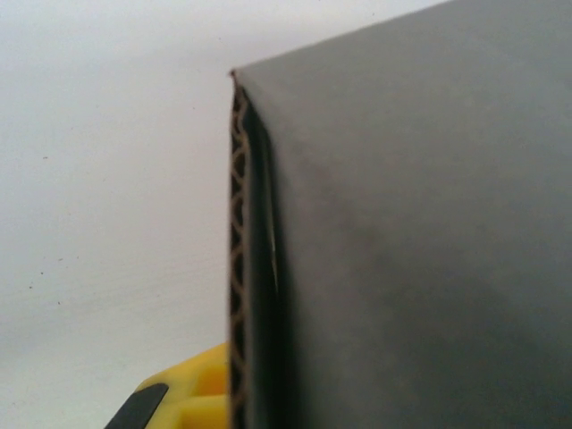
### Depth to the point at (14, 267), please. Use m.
0.187 meters.

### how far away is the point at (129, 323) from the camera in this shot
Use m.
0.189 meters.

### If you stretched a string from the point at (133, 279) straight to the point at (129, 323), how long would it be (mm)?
24 millimeters.

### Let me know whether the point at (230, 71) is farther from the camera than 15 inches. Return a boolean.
False

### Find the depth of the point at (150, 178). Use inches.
8.7 inches.

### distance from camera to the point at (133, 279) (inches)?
7.8 inches.

